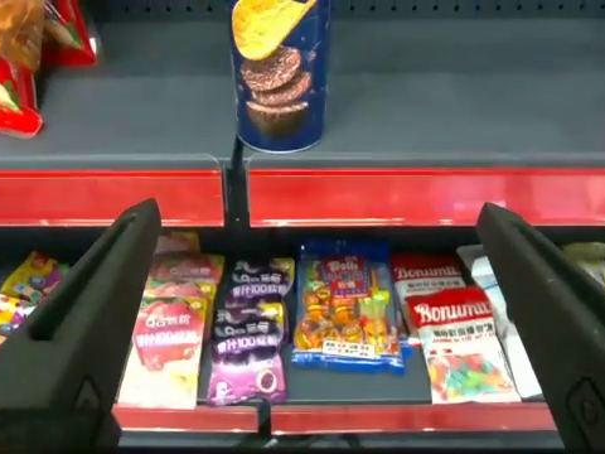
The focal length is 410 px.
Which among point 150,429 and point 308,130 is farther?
point 150,429

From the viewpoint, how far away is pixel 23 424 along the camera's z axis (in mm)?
61

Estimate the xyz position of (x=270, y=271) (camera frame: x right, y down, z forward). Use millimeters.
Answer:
(-55, 76, 701)

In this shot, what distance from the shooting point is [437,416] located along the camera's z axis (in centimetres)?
58.3

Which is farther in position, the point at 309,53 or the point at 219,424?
the point at 219,424

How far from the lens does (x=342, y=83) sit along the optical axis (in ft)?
1.224

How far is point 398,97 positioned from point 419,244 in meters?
0.450

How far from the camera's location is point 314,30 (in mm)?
243

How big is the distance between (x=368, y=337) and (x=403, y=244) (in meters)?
0.220

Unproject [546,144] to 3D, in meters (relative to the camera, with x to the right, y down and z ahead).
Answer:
(0.174, -0.059, 0.301)

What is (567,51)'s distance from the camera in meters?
0.431

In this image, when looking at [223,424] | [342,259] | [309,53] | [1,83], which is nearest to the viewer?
[309,53]

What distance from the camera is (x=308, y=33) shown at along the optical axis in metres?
0.241

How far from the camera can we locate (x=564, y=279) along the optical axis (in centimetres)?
9.6

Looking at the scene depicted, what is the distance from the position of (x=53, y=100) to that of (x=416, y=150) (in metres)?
0.304

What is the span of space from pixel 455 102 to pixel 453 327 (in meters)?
0.381

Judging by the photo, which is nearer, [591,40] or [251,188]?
[251,188]

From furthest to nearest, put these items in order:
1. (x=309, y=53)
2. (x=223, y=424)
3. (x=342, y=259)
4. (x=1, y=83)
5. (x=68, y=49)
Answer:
(x=342, y=259), (x=223, y=424), (x=68, y=49), (x=1, y=83), (x=309, y=53)

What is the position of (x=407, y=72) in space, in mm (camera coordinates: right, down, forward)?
(98, -145, 392)

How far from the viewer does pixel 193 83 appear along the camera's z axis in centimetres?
36.8

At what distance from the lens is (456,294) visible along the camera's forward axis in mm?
655

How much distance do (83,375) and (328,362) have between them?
545 mm

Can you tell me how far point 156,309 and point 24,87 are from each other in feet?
1.286
